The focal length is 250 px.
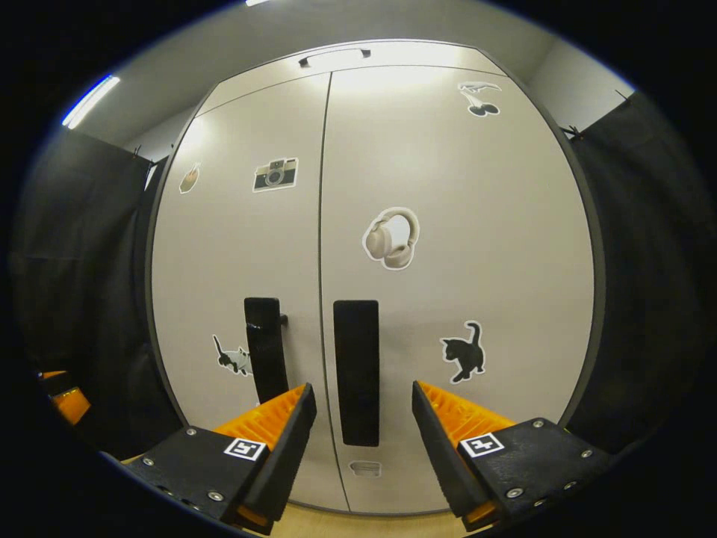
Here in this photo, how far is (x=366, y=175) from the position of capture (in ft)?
0.64

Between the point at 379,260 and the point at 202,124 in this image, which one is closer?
the point at 379,260

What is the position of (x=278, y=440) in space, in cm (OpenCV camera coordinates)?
(-3.5, 8.5, 7.4)

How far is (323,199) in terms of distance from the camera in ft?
0.66

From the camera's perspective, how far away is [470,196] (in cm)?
18.0

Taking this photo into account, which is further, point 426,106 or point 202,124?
point 202,124

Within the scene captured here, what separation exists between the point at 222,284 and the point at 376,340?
16.1 cm

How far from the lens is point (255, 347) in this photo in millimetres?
162

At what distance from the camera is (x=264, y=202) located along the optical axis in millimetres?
205

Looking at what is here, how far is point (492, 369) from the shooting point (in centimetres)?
16.7

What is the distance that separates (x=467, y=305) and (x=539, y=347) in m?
0.09

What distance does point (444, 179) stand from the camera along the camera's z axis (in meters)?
0.18

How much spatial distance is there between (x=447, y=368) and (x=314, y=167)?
0.769 ft

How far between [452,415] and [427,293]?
10.9 cm

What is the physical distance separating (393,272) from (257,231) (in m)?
0.13

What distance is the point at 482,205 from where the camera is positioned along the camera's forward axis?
6.99 inches

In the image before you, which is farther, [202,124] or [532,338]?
[202,124]

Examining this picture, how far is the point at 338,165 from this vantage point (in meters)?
0.20

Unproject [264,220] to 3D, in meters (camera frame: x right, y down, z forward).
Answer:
(-0.086, -0.051, 0.204)

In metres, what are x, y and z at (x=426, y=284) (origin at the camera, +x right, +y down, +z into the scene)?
(0.054, 0.014, 0.182)

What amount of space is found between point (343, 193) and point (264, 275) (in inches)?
4.23
